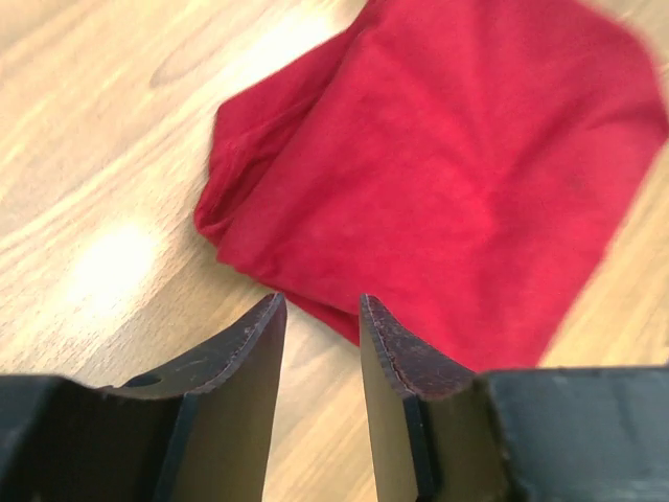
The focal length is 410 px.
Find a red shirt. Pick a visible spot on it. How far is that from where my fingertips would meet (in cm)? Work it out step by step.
Where the fingertips would meet: pixel (321, 301), depth ≈ 14.9 cm
Red shirt: pixel (460, 157), depth ≈ 22.5 cm
Forward = object depth - fingertip depth = 22.5 - 14.9 = 7.6 cm
Right of the fingertips ≈ 7.4 cm
Down from the fingertips ≈ -7.1 cm
Distance = sqrt(forward^2 + right^2 + down^2) = sqrt(7.6^2 + 7.4^2 + (-7.1)^2) = 12.8 cm
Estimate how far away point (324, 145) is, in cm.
19.4
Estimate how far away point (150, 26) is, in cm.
18.9
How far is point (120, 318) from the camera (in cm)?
19.2
